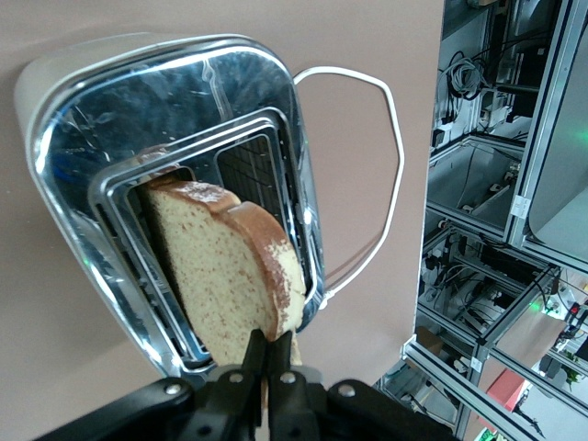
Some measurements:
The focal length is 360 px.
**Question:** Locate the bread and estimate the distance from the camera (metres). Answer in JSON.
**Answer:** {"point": [220, 266], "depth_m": 0.160}

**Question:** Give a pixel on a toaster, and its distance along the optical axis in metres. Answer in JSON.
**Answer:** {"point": [101, 110], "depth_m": 0.158}

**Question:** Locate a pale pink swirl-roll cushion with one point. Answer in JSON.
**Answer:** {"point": null}

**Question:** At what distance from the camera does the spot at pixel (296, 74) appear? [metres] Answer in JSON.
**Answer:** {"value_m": 0.423}

